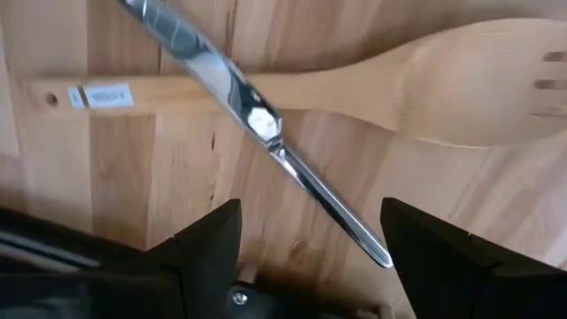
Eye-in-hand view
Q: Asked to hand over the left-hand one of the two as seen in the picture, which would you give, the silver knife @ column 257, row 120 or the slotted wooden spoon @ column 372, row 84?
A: the silver knife
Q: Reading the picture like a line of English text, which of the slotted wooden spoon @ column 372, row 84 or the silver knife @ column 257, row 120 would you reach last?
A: the slotted wooden spoon
